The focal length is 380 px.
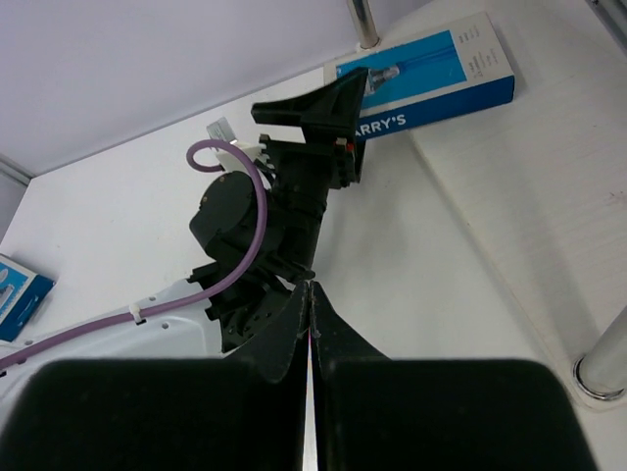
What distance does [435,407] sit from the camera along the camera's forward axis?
0.104 feet

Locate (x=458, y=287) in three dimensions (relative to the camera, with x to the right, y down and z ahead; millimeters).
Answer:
(147, 50, 381)

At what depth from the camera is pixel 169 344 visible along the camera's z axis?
0.312m

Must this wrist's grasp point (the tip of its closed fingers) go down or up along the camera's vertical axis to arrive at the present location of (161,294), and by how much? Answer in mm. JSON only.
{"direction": "down", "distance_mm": 30}

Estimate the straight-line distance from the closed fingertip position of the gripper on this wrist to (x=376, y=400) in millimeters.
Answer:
117

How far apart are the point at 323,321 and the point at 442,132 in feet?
1.150

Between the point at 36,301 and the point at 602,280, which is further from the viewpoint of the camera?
the point at 36,301

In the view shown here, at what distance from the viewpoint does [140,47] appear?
650 mm

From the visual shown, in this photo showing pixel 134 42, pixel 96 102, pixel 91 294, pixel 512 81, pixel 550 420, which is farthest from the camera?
pixel 96 102

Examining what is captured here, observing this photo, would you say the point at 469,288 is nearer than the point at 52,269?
Yes

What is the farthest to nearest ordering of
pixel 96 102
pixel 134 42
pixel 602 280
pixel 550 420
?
pixel 96 102, pixel 134 42, pixel 602 280, pixel 550 420

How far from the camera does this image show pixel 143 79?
70.4 centimetres

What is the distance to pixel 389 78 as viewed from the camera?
1.373ft

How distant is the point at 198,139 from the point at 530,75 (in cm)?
52.2

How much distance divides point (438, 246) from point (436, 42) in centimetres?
22.4

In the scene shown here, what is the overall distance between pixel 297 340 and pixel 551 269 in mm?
278

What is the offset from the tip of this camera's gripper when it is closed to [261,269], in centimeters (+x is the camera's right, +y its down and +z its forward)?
(-4.1, 0.7, 17.9)

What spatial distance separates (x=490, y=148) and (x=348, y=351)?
13.69 inches

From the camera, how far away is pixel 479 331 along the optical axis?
1.162 ft

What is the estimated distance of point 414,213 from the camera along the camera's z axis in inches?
17.38

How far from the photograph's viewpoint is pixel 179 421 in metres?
0.031

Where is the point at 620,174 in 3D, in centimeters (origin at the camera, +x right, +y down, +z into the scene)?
(25.1, -5.1, 30.8)

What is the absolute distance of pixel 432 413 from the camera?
31 millimetres

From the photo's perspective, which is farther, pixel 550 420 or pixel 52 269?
pixel 52 269

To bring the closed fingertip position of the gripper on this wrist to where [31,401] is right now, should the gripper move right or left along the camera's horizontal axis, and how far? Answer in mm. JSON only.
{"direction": "left", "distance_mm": 22}

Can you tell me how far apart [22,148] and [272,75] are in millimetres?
603

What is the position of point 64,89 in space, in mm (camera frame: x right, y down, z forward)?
(-469, -277, 717)
